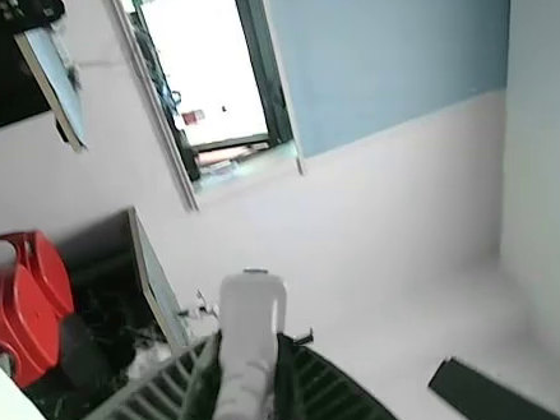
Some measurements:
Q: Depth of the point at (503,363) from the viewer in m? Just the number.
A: 2.73
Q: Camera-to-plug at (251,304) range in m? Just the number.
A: 0.13
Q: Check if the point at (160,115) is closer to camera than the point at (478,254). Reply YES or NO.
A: YES
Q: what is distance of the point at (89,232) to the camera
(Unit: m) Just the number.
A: 2.33
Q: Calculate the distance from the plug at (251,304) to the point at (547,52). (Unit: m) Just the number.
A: 2.33
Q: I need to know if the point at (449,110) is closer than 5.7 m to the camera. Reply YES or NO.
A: YES
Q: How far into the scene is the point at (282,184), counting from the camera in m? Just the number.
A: 2.41
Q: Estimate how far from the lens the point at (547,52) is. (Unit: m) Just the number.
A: 2.15
